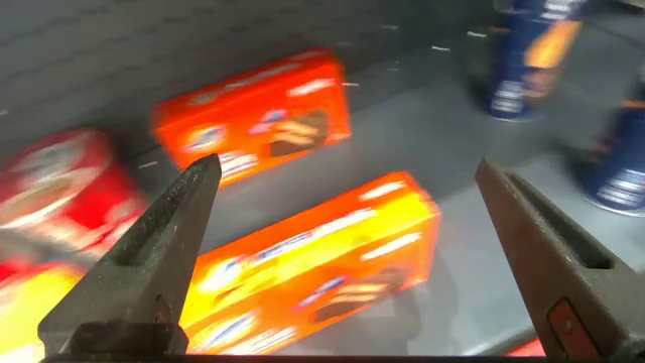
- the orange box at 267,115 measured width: 104 mm
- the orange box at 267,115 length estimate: 182 mm
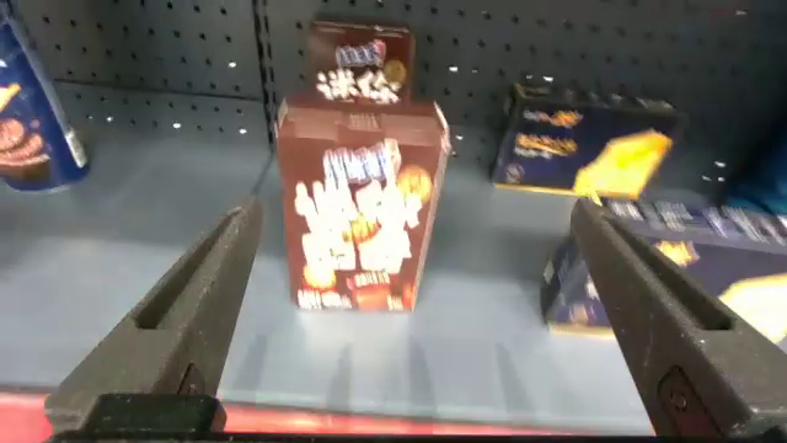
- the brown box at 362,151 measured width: 91 mm
